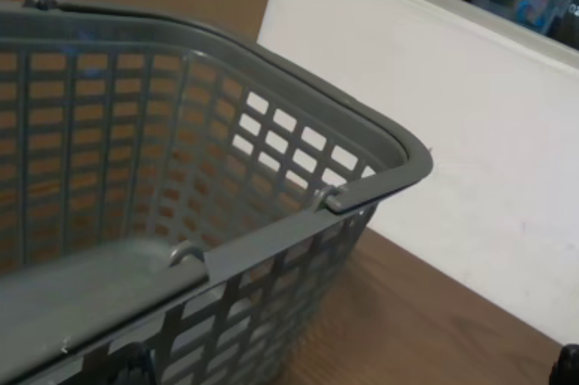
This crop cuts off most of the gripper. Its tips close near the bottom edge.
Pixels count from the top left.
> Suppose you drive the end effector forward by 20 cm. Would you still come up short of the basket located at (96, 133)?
Yes
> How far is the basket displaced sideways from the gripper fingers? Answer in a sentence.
Centering the tool tip on the basket calls for a sideways translation of 23.1 cm left.
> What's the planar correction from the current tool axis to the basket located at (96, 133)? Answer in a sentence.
The alignment correction needed for the basket located at (96, 133) in the end effector's frame is 23.1 cm left and 6.8 cm down.
